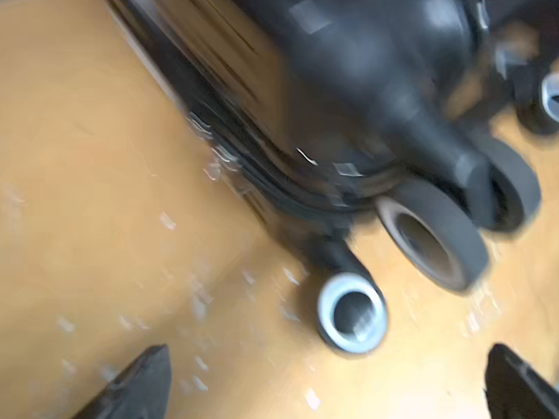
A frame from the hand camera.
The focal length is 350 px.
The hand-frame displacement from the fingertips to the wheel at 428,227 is 0.047 metres right, 0.003 metres up and 0.050 metres forward.
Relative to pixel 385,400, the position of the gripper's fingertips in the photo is higher.
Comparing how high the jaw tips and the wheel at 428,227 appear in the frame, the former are lower.
